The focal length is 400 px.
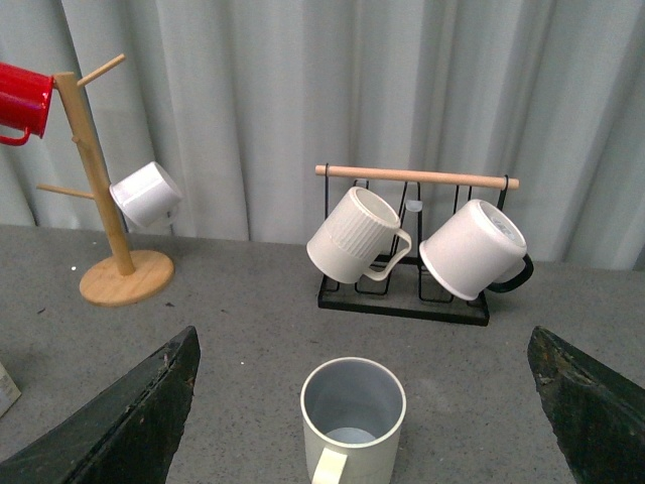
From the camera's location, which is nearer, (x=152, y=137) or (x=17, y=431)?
(x=17, y=431)

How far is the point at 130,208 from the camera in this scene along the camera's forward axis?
0.518 m

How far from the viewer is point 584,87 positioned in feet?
1.739

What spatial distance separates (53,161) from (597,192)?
0.884 meters

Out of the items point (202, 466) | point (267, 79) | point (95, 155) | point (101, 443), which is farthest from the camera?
point (267, 79)

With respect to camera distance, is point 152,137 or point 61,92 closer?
point 61,92

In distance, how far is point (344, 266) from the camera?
48.8 centimetres

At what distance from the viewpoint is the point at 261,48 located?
0.542 metres

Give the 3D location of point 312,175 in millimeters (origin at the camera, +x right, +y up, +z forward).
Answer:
(-16, 109, 618)

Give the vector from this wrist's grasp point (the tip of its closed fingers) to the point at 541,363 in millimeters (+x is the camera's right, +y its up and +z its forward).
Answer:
(44, -5, -7)

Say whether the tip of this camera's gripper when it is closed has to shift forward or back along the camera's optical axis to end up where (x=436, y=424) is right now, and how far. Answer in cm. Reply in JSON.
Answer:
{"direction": "forward", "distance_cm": 29.5}

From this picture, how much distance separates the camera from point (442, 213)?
0.591 meters

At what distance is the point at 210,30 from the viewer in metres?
0.521

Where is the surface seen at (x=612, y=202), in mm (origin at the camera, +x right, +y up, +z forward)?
(447, 69, 614)

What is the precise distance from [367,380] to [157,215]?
1.204ft

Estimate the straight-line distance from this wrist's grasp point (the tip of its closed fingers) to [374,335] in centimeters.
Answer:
41.8

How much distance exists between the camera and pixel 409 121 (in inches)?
22.39

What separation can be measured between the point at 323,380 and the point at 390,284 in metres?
0.273

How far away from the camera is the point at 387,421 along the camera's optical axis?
354 mm

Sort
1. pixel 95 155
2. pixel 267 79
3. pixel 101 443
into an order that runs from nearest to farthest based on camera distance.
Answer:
pixel 101 443, pixel 95 155, pixel 267 79

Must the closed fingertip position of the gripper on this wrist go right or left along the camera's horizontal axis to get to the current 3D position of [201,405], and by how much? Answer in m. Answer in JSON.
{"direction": "left", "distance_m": 0.134}

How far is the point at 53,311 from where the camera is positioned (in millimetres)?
542

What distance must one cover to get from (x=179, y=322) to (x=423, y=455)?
0.334m

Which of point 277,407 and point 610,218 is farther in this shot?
point 610,218

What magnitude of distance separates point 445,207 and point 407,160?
89mm

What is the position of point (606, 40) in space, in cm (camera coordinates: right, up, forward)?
(35.3, 25.7, 49.6)

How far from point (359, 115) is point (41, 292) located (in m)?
0.534
